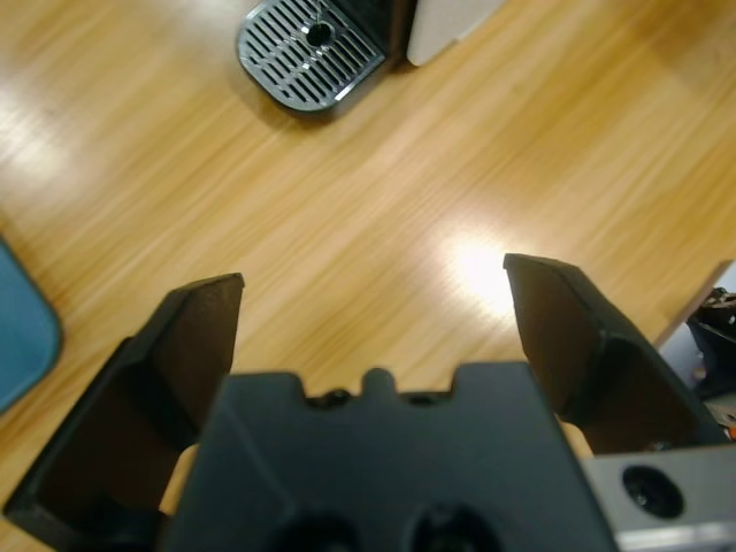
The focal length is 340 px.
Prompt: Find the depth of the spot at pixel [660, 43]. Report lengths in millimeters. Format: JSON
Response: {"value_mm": 265}

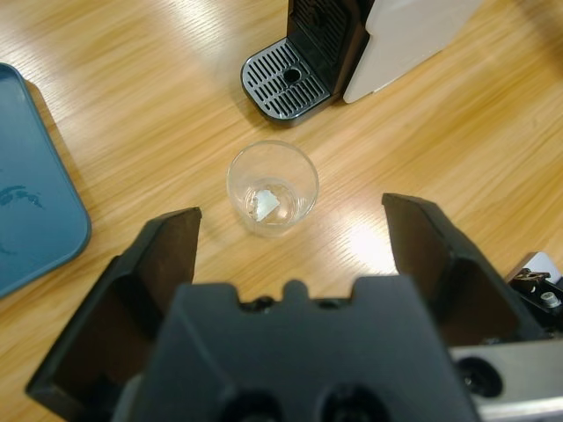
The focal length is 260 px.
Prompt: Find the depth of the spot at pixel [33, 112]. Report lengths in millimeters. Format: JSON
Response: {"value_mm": 265}

